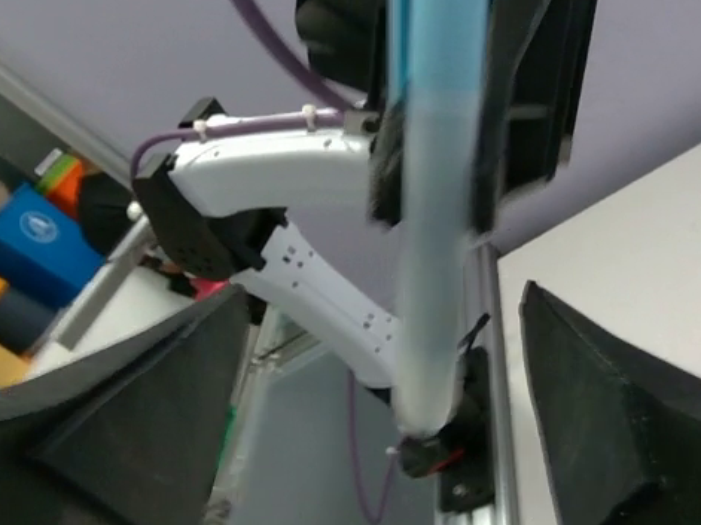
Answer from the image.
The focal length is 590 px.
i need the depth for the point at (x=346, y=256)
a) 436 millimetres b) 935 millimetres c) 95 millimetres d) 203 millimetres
b)
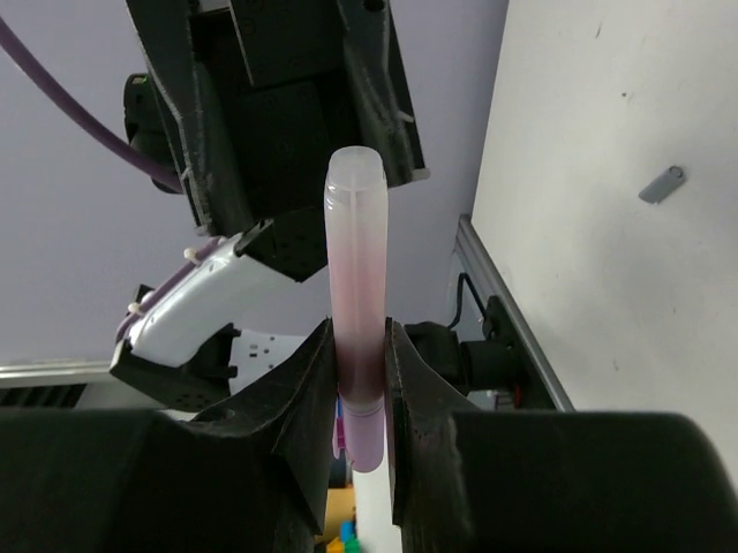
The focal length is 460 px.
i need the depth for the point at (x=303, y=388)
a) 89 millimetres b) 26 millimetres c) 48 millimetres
a)
